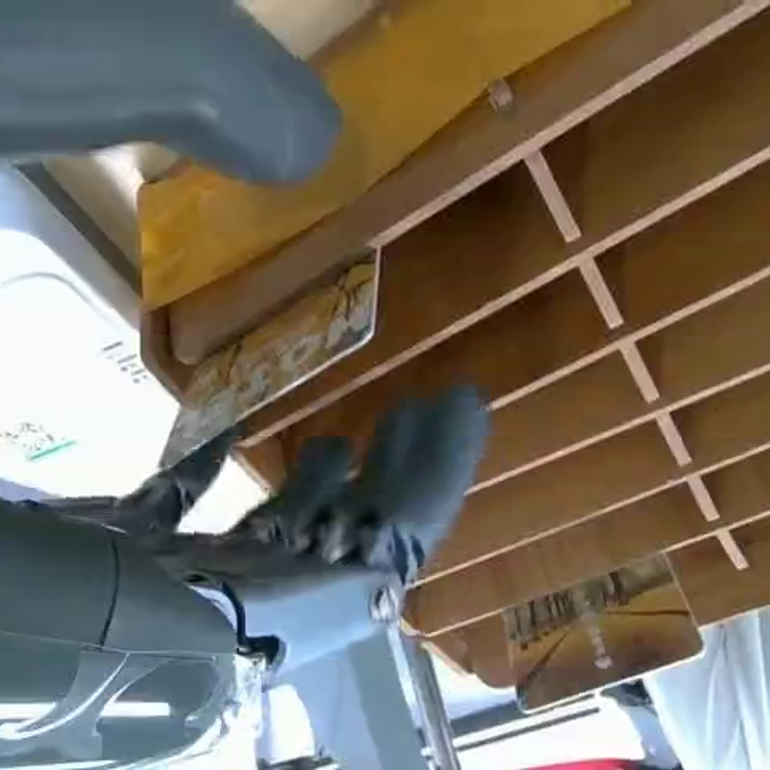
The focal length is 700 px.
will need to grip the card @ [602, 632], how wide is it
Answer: 3.0 centimeters.
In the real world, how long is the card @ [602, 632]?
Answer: 5.1 centimeters.
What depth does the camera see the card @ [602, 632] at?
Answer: 19.4 centimeters.
